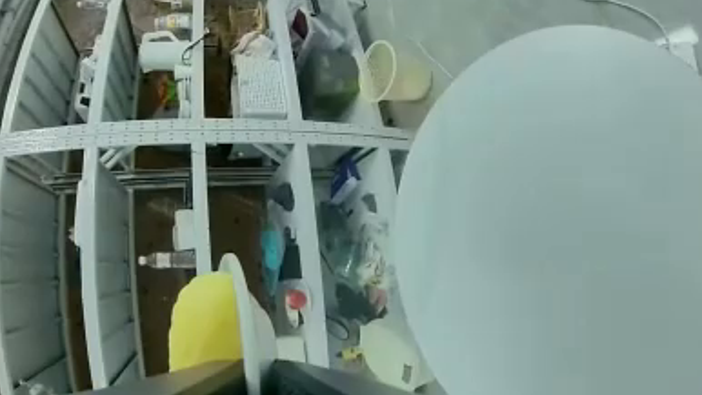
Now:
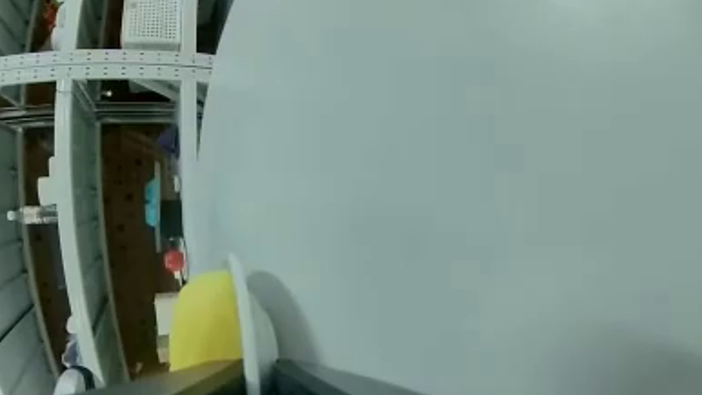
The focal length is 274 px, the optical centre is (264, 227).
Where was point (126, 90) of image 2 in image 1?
[225, 157]
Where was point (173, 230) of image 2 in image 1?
[290, 273]
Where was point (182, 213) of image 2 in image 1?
[300, 258]
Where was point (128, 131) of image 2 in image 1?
[227, 193]
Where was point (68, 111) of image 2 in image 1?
[203, 169]
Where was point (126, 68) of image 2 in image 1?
[249, 133]
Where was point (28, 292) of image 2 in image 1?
[133, 339]
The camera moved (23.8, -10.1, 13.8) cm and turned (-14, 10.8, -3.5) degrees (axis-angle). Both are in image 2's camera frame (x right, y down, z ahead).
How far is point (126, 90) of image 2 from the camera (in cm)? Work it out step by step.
Match in image 1: (225, 157)
Lens distortion: too large to triangulate
Estimated depth ≈ 130.1 cm
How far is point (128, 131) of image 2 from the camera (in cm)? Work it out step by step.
Match in image 1: (227, 193)
Lens distortion: too large to triangulate
Estimated depth ≈ 136.7 cm
